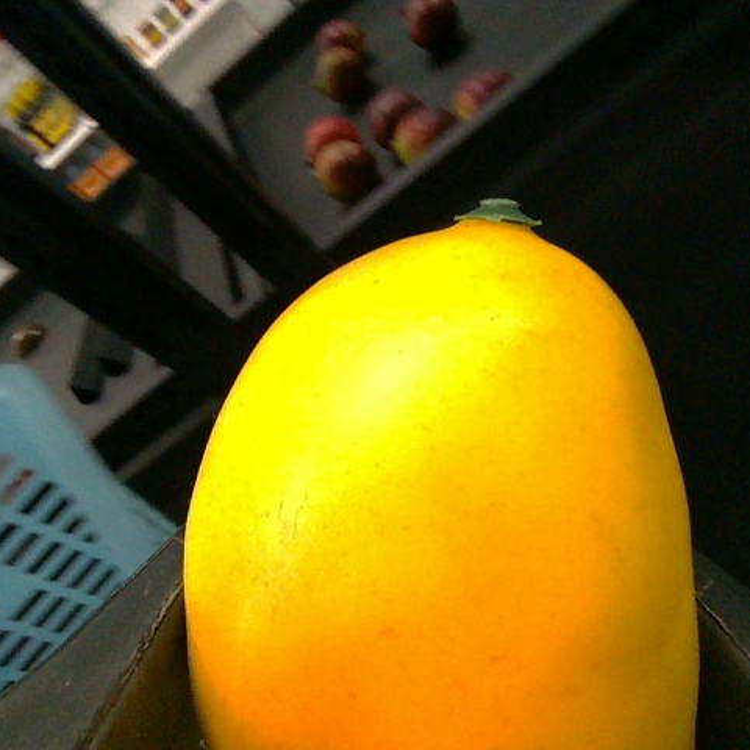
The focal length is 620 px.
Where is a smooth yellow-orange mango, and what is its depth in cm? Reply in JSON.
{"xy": [444, 517], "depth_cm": 6.1}
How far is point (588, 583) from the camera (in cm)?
6.0
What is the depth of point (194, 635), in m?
0.070
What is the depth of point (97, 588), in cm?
38.5
